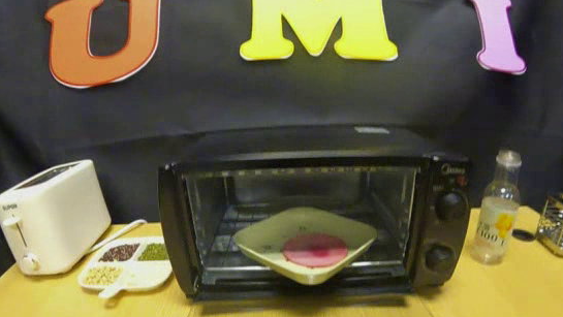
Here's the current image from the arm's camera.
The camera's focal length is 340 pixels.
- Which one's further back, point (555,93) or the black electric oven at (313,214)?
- point (555,93)
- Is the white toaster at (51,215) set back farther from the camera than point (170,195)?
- yes
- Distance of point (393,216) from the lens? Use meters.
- roughly 0.38 meters
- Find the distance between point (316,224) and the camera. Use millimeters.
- roughly 402 millimeters
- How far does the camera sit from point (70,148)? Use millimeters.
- roughly 603 millimeters
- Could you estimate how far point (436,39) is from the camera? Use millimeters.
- roughly 647 millimeters
